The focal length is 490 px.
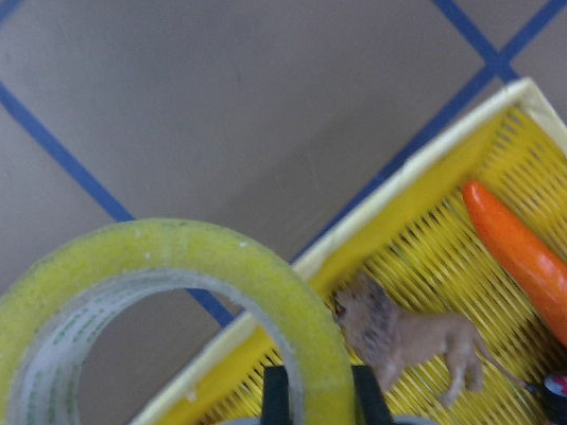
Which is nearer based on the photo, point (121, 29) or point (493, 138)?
point (493, 138)

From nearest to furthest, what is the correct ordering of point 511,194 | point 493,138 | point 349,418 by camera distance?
1. point 349,418
2. point 493,138
3. point 511,194

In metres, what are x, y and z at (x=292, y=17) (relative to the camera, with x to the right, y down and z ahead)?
(0.006, -0.129, 0.327)

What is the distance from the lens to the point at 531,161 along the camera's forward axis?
0.968ft

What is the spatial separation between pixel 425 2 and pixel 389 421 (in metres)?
0.289

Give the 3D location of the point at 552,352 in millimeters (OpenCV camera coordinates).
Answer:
(178, 93, 325)

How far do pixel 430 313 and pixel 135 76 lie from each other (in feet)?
0.818

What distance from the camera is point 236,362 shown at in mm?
284

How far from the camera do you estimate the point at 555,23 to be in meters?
0.330

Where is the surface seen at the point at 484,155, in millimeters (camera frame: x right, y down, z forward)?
(125, -36, 308)

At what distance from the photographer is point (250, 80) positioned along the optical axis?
326 mm

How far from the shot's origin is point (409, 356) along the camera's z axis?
324 millimetres

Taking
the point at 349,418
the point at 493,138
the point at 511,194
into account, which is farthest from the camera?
the point at 511,194

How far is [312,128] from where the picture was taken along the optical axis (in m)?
0.327

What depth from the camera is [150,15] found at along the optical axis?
32.5 cm

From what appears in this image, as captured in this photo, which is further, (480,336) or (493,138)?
(480,336)

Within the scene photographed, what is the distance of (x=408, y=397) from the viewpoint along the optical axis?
12.78 inches

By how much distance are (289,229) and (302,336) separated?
0.190m

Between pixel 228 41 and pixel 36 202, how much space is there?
0.165 metres

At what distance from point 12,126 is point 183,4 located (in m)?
0.138

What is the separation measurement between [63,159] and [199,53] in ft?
0.372

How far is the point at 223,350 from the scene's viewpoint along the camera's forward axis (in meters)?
0.255

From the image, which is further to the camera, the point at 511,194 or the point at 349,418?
the point at 511,194
